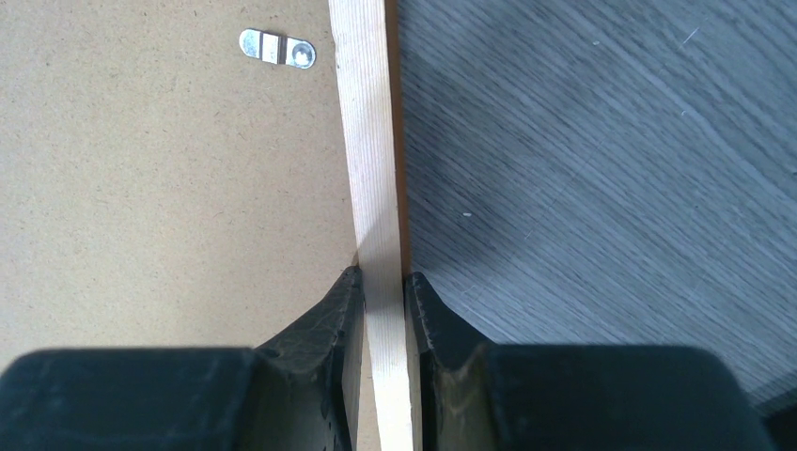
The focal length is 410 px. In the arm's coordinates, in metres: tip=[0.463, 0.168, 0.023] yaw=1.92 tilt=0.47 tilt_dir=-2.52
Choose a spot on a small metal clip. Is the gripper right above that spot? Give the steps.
Small metal clip: pixel (286, 51)
Going straight down, the gripper lands at: (385, 279)
Gap right in the picture ≈ -0.029 m
Gap up in the picture ≈ 0.078 m
Picture right, in the arm's axes = (cos(yaw), sin(yaw)) = (cos(1.92), sin(1.92)) = (-0.342, 0.940)
Picture up, in the arm's axes = (-sin(yaw), cos(yaw)) = (-0.940, -0.342)
Move = gap right × picture right + gap up × picture up = -0.029 × (-0.342, 0.940) + 0.078 × (-0.940, -0.342) = (-0.063, -0.054) m
Goal = tip + move = (0.463, 0.168) + (-0.063, -0.054) = (0.400, 0.114) m
Distance to move = √((-0.063)² + (-0.054)²) = 0.083 m
Lined up (within 0.02 m)? 0.083 ≥ 0.02, so no
